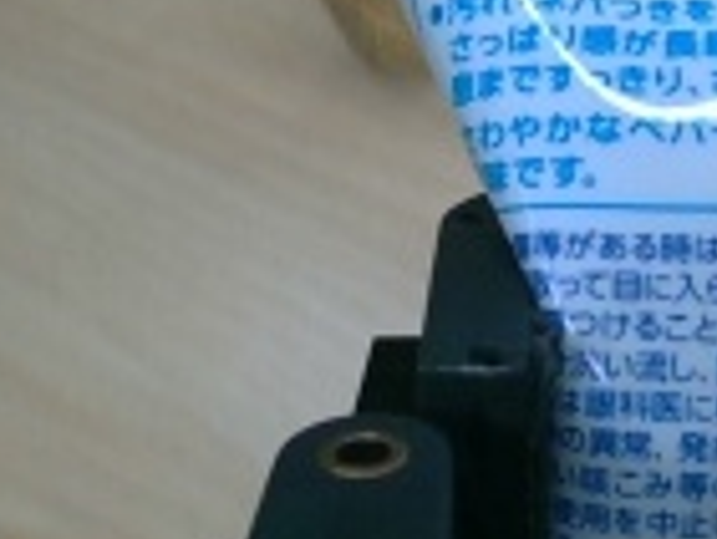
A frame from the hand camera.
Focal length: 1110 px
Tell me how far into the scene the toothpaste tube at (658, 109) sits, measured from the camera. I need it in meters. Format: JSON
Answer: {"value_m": 0.086}
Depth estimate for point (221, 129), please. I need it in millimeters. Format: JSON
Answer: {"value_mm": 337}
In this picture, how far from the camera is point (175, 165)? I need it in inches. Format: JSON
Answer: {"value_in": 13.2}
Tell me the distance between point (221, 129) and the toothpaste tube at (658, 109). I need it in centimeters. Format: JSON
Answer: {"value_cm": 26.1}
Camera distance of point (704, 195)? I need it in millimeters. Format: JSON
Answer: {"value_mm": 85}
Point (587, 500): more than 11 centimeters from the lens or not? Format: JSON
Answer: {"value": false}
